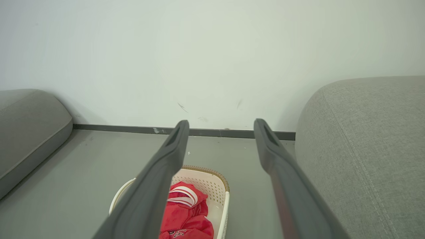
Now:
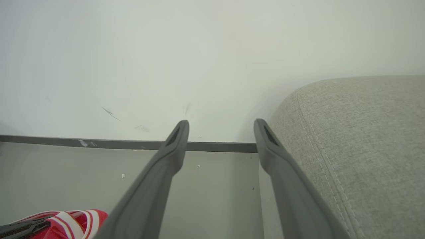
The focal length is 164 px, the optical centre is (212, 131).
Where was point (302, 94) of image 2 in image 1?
[324, 88]
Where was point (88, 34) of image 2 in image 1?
[181, 54]
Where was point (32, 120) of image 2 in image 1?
[123, 113]
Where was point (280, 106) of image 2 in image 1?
[309, 96]
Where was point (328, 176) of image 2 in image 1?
[333, 124]
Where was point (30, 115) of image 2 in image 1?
[123, 109]
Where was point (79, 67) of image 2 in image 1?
[169, 75]
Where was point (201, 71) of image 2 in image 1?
[252, 76]
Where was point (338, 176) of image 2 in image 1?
[338, 123]
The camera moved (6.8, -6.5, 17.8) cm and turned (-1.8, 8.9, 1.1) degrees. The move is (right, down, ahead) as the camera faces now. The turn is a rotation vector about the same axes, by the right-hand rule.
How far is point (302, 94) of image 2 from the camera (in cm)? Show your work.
In image 1: (324, 88)
Lens distortion: small
Corrected for the turn = (324, 88) rotated by (1.8, -8.9, -1.1) degrees = (290, 85)
Parallax in x = 290 - 302 = -12 px
Pixels from centre = 290 - 212 = 78 px
Depth = (focal length * move right - pixels from centre * move ahead) / parallax = (164 * 6.8 - 78 * 17.8) / (-12) = (1115.2 - 1388.4) / (-12) = -273.2 / (-12) = 22.8 cm
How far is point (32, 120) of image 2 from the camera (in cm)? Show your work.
In image 1: (123, 113)
Lens distortion: too large to triangulate
Depth by eye: about 54.5 cm
